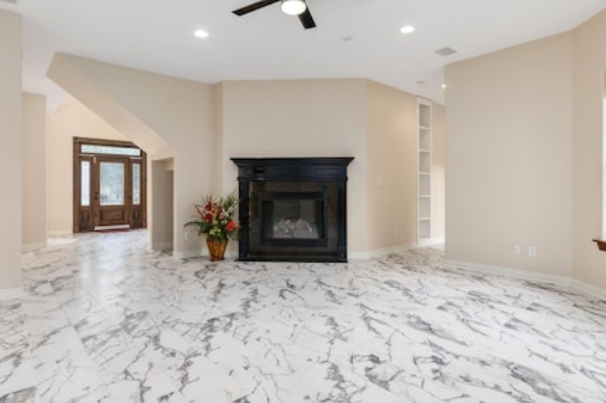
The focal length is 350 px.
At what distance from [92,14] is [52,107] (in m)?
4.55

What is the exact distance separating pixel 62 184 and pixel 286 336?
819 centimetres

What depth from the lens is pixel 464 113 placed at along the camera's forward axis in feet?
16.0

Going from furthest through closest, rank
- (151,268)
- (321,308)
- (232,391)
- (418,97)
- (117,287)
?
(418,97), (151,268), (117,287), (321,308), (232,391)

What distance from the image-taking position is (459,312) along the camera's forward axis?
323cm

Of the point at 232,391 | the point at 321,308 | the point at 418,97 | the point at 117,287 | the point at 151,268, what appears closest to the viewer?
the point at 232,391

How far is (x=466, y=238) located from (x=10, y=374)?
496 centimetres

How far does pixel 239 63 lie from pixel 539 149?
405 cm

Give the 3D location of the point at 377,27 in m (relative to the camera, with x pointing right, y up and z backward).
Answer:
(0.82, 1.95, -3.83)

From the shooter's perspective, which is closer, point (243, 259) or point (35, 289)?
point (35, 289)

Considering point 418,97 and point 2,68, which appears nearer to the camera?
point 2,68

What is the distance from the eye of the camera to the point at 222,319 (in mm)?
2997

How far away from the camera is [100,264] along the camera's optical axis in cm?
514

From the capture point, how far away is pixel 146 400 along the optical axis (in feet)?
6.08

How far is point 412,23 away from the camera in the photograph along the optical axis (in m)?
3.75

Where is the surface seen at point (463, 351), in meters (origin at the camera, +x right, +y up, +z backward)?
(1.10, -1.03, -2.46)

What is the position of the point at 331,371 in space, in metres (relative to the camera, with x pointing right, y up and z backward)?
(0.17, -1.04, -2.18)

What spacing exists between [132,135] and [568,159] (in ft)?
20.5

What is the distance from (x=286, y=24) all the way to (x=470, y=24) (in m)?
2.02

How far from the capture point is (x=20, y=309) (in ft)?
10.4

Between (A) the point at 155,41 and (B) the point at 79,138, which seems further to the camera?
(B) the point at 79,138

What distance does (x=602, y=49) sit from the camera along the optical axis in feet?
11.7

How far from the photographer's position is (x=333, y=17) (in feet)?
11.8
